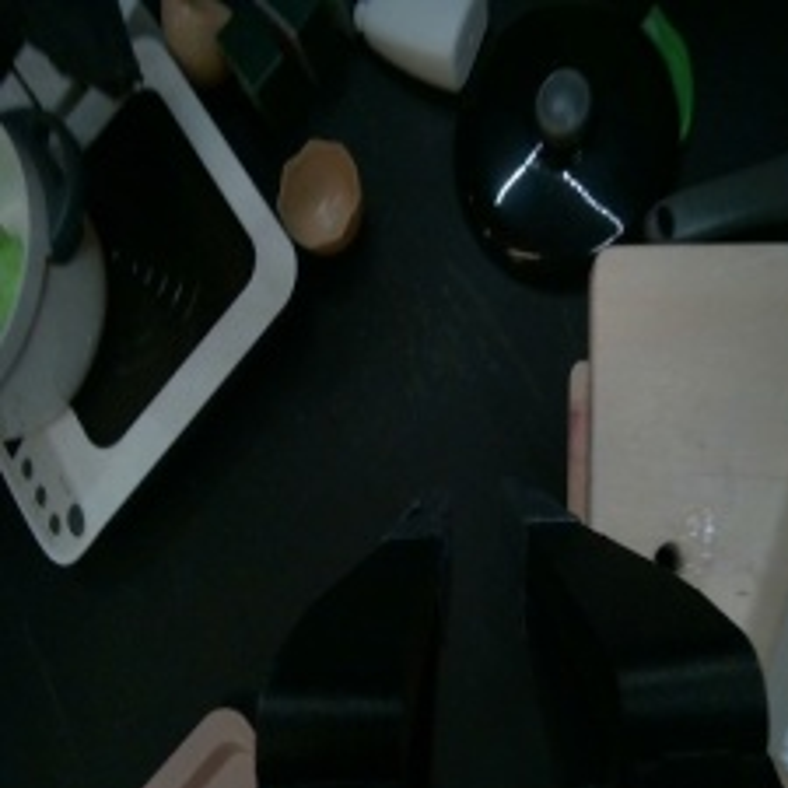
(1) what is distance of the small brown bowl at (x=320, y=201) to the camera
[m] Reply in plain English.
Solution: The estimated depth of the small brown bowl at (x=320, y=201) from the camera is 0.316 m.
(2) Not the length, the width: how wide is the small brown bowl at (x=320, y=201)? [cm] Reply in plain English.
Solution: The breadth of the small brown bowl at (x=320, y=201) is about 5.0 cm.
